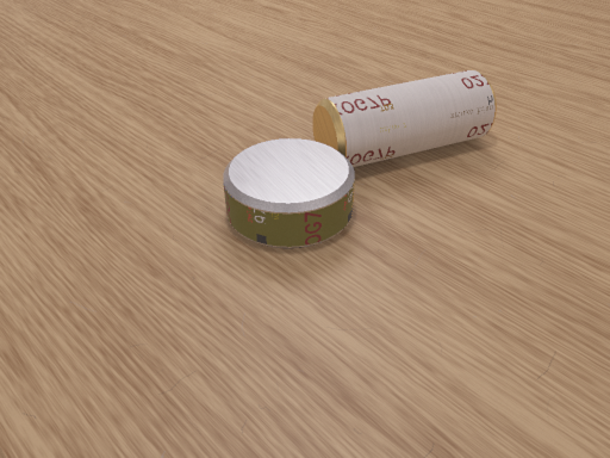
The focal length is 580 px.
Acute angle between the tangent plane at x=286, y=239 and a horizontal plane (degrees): 90
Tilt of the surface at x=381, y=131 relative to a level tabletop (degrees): 70
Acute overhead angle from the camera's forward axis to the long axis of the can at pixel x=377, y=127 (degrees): 68
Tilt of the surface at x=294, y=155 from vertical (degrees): 90
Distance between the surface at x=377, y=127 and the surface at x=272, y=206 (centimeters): 11
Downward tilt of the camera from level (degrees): 38
